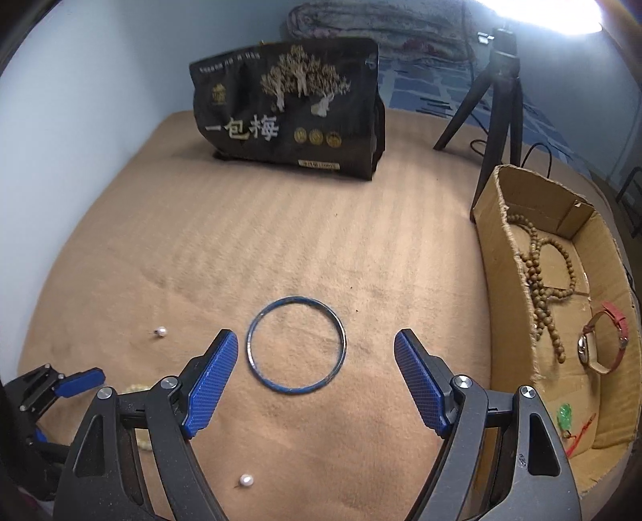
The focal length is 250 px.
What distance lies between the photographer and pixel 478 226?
190mm

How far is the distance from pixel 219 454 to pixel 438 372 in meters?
0.153

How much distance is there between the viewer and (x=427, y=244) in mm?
198

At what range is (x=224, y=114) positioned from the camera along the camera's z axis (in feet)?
0.805

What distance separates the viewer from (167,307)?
19.0cm

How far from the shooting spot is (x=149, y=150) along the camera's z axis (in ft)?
1.225

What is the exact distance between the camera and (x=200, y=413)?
0.218 feet

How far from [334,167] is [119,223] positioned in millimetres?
301

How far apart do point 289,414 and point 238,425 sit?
3.7 cm

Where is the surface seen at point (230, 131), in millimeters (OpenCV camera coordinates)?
(-106, -166, 259)

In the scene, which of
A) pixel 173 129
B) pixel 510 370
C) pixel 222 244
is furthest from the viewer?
pixel 173 129

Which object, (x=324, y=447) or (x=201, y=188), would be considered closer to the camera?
(x=324, y=447)

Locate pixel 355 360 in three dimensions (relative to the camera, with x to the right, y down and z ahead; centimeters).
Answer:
(2.6, 6.3, 15.5)

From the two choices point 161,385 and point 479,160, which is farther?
point 479,160

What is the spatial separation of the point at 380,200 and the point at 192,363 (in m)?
0.211

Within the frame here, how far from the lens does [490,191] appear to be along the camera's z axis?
0.158m

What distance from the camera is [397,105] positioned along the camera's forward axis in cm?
38.3
